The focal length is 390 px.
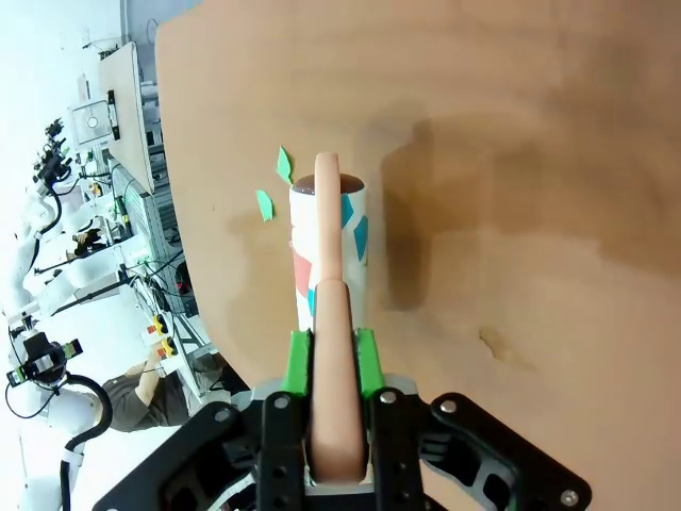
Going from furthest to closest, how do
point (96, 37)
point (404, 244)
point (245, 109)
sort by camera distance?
point (96, 37), point (245, 109), point (404, 244)

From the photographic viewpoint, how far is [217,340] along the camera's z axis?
26.72 inches

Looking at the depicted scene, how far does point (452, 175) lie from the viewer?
0.626 ft

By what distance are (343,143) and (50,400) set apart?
74.7cm

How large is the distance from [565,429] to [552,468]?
0.139 meters

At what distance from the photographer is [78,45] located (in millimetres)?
3402

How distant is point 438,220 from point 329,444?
0.143 metres

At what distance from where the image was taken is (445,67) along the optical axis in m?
0.169

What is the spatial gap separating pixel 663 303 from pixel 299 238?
177 millimetres

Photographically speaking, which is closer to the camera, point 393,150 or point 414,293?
point 393,150

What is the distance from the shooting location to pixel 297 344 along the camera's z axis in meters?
0.141

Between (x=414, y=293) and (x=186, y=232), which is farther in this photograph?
(x=186, y=232)

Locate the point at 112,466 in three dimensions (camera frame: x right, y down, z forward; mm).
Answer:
(-1784, 1590, 2322)

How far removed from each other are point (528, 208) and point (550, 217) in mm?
12

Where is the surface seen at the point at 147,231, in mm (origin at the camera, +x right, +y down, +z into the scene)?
(-806, -130, 1462)

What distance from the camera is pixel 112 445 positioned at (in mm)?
2392

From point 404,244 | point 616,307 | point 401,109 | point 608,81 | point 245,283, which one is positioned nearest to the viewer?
point 608,81

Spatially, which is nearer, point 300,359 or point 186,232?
point 300,359

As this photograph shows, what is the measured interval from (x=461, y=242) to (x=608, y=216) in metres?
0.083

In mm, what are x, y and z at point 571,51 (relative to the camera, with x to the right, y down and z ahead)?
(94, -86, 120)

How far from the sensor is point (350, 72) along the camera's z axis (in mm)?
216

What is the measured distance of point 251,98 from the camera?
31.0 cm

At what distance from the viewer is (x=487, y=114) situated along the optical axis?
0.533 feet
